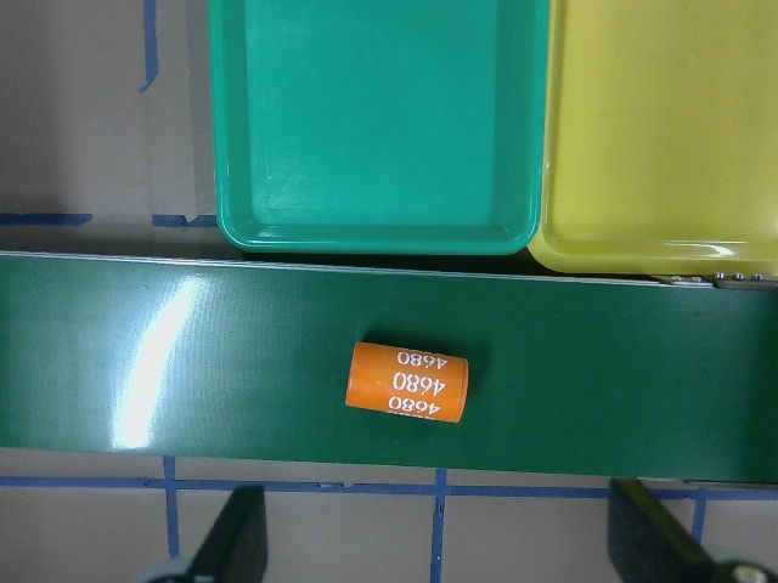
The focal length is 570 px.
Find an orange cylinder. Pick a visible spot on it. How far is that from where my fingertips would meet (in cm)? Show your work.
Where the fingertips would meet: at (433, 494), depth ≈ 16.0 cm
Orange cylinder: at (401, 381), depth ≈ 38.8 cm
Ahead = object depth - fingertip depth = 38.8 - 16.0 = 22.8 cm
Right of the fingertips ≈ -0.5 cm
Down from the fingertips ≈ 0.4 cm
Straight-line distance = sqrt(ahead^2 + right^2 + down^2) = sqrt(22.8^2 + (-0.5)^2 + 0.4^2) = 22.8 cm
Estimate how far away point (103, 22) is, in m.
0.442
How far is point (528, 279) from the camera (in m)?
0.407
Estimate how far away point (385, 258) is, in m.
0.465
